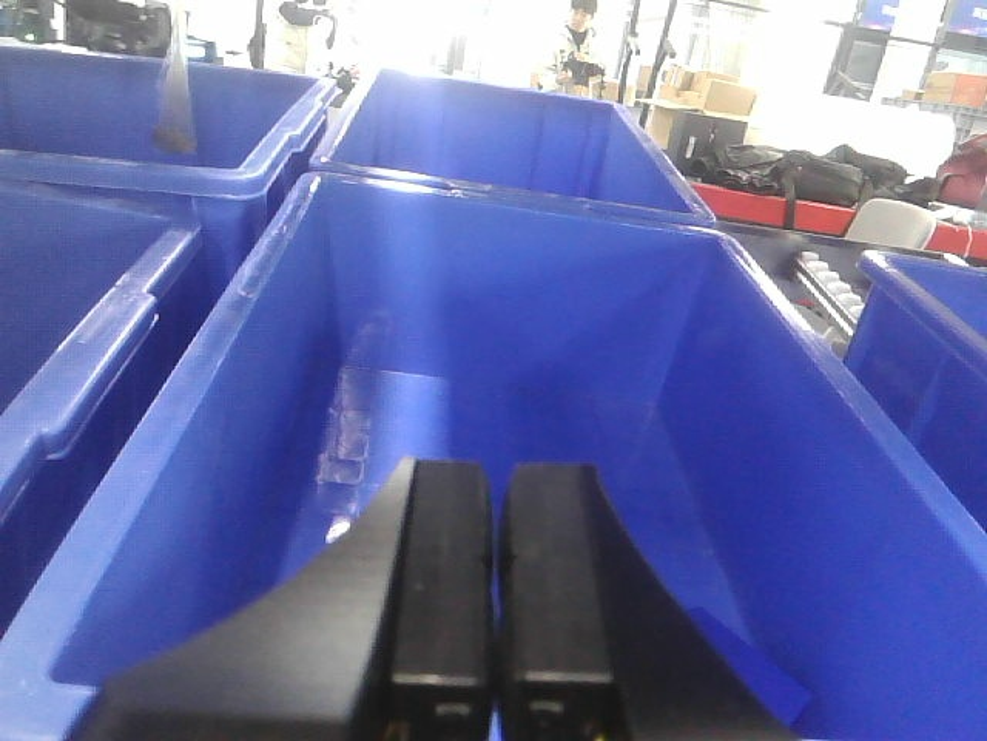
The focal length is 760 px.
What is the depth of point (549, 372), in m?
0.672
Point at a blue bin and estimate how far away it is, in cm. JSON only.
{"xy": [440, 131], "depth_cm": 102.4}
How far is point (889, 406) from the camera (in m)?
0.590
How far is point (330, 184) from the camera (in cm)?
60.0
